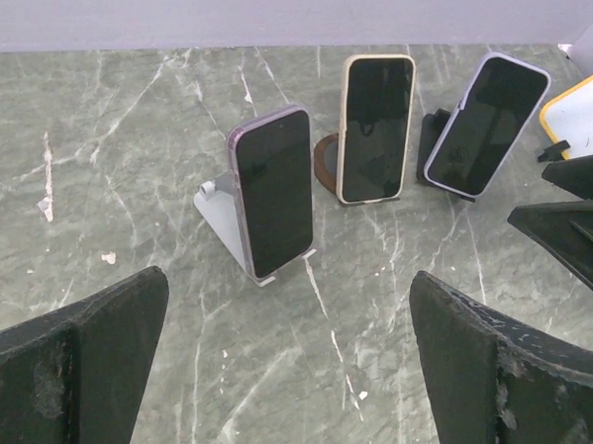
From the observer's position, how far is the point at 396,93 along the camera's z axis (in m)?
0.421

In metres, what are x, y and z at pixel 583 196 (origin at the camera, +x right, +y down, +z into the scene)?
(0.224, -0.020, 0.325)

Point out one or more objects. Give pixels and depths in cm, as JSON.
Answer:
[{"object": "grey-green marble tabletop", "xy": [35, 133], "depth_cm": 43.2}, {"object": "purple-cased phone", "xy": [272, 193], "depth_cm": 34.3}]

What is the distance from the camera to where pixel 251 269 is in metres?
0.374

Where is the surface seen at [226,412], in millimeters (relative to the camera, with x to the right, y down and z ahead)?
(-57, 156, 348)

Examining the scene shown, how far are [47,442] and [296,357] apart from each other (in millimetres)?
316

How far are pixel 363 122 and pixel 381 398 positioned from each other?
0.859 feet

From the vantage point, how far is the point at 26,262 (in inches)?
14.58

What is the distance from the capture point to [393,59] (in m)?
0.406

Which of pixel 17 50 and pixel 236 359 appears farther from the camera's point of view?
pixel 17 50

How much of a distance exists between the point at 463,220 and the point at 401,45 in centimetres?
30.3

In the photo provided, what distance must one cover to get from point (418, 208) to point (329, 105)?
0.175 m

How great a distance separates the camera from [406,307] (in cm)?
43.3

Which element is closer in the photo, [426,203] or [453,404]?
[453,404]

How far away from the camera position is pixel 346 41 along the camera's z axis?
2.028 feet

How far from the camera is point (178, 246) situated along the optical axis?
40.9cm

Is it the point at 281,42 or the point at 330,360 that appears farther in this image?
the point at 281,42

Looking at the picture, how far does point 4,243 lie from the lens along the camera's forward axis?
0.374 meters
